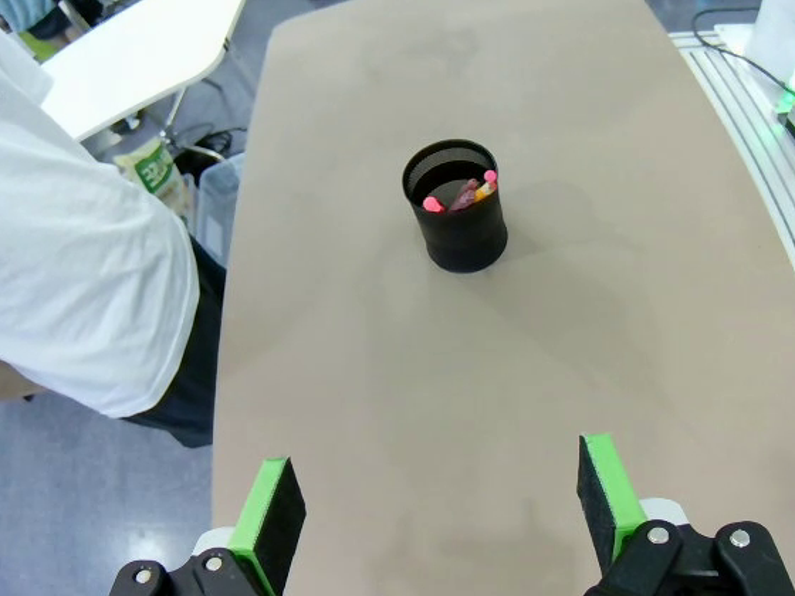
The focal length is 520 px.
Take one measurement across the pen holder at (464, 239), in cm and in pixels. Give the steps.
Physical size ≈ 12.4 cm
Edges: (444, 141), (465, 271)
Size in pixels = √((465 − 444)² + (271 − 141)²) = 132 px
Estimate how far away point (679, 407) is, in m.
0.401
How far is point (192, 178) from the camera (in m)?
1.842
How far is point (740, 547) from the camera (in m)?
0.083
